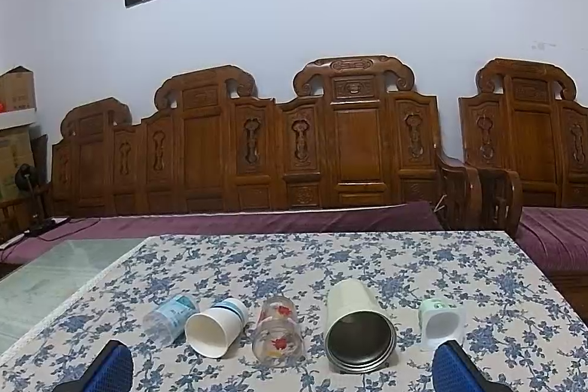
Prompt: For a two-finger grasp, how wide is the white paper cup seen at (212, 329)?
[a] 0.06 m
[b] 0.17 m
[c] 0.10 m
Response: [a]

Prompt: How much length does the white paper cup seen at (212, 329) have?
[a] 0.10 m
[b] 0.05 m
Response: [a]

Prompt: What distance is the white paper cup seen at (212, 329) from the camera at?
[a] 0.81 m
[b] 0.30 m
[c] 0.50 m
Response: [c]

